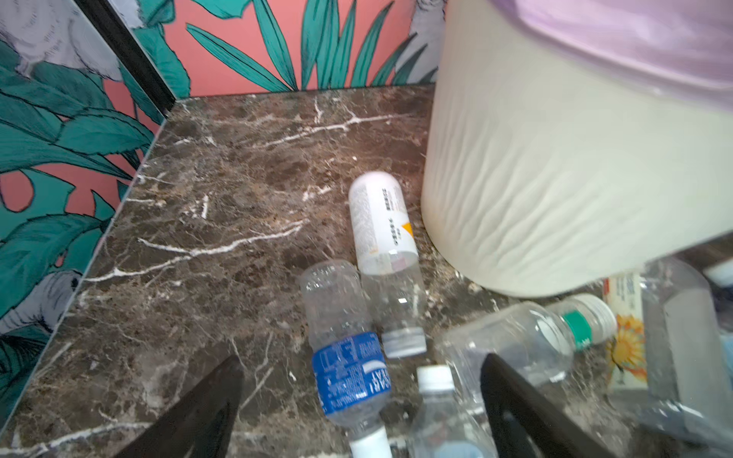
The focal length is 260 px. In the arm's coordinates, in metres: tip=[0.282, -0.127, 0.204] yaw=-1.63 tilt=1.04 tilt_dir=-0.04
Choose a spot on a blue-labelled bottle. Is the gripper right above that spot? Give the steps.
Blue-labelled bottle: pixel (352, 373)
Where the gripper would land: (362, 386)
Gap right in the image ≈ -0.009 m
Gap up in the image ≈ 0.010 m
Image right, in the arm's axes = (cos(yaw), sin(yaw)) = (cos(-1.63), sin(-1.63)) = (-0.059, -0.998)
Image up, in the arm's axes = (-sin(yaw), cos(yaw)) = (0.998, -0.059)
Move = gap right * image right + gap up * image up = -0.009 * (-0.059, -0.998) + 0.010 * (0.998, -0.059) = (0.011, 0.008) m
Target = tip + move = (0.282, -0.127) + (0.011, 0.008) = (0.293, -0.119) m
Distance to move = sqrt(0.011^2 + 0.008^2) = 0.014 m
Lined up (within 0.02 m)? 0.014 < 0.02, so yes
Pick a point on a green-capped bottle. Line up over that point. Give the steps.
Green-capped bottle: pixel (527, 340)
Where the gripper would land: (362, 386)
Gap right in the image ≈ 0.145 m
Gap up in the image ≈ 0.032 m
Image right, in the arm's axes = (cos(yaw), sin(yaw)) = (cos(-1.63), sin(-1.63)) = (-0.059, -0.998)
Image up, in the arm's axes = (-sin(yaw), cos(yaw)) = (0.998, -0.059)
Move = gap right * image right + gap up * image up = 0.145 * (-0.059, -0.998) + 0.032 * (0.998, -0.059) = (0.023, -0.147) m
Target = tip + move = (0.282, -0.127) + (0.023, -0.147) = (0.305, -0.274) m
Distance to move = sqrt(0.023^2 + (-0.147)^2) = 0.149 m
Lined up already (within 0.02 m)? 0.149 >= 0.02, so no
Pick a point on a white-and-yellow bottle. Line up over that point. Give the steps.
White-and-yellow bottle: pixel (380, 222)
Where the gripper would land: (362, 386)
Gap right in the image ≈ 0.022 m
Gap up in the image ≈ 0.139 m
Image right, in the arm's axes = (cos(yaw), sin(yaw)) = (cos(-1.63), sin(-1.63)) = (-0.059, -0.998)
Image up, in the arm's axes = (-sin(yaw), cos(yaw)) = (0.998, -0.059)
Move = gap right * image right + gap up * image up = 0.022 * (-0.059, -0.998) + 0.139 * (0.998, -0.059) = (0.137, -0.030) m
Target = tip + move = (0.282, -0.127) + (0.137, -0.030) = (0.419, -0.157) m
Distance to move = sqrt(0.137^2 + (-0.030)^2) = 0.140 m
Lined up already (within 0.02 m)? 0.140 >= 0.02, so no
